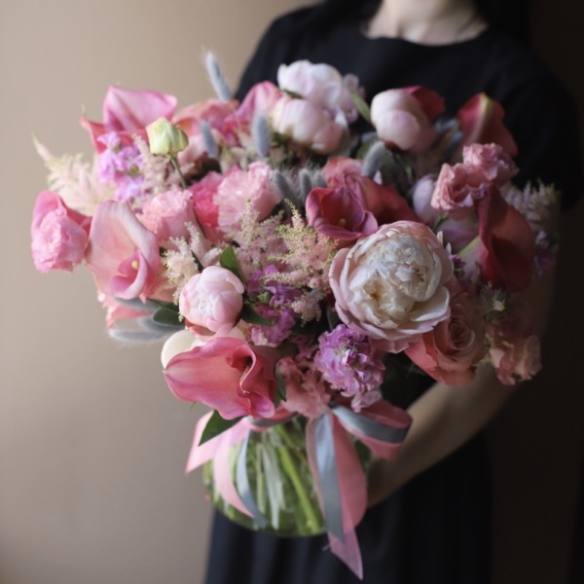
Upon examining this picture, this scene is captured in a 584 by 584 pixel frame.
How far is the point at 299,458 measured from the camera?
725mm

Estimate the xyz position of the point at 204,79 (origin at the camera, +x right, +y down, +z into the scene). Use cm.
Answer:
(-14, -34, 106)

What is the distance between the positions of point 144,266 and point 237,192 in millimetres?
98

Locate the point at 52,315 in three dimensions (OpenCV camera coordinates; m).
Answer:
(-0.37, 0.04, 1.02)

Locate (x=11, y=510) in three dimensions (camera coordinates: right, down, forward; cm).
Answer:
(-45, 35, 104)

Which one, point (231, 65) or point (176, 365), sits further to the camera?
point (231, 65)

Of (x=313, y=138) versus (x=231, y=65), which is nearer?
(x=313, y=138)

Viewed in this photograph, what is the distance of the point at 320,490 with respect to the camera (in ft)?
2.24

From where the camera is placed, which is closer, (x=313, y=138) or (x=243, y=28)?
(x=313, y=138)

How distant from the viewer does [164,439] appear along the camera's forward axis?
111cm

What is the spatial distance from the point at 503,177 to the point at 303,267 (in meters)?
0.22

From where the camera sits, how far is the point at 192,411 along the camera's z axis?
1108 mm

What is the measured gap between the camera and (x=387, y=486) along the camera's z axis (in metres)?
0.77

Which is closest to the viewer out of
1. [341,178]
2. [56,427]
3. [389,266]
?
[389,266]

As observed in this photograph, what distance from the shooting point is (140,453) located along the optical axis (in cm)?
110

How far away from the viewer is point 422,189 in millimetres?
587

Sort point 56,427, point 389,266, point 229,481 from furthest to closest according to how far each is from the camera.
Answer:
1. point 56,427
2. point 229,481
3. point 389,266

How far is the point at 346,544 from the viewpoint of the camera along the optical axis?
2.29 feet

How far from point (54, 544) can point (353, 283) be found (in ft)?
2.85

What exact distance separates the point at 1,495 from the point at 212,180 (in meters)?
0.73

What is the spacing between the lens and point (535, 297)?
818mm

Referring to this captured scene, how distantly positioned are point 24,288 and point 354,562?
630 millimetres

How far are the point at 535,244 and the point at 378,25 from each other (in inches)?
22.6
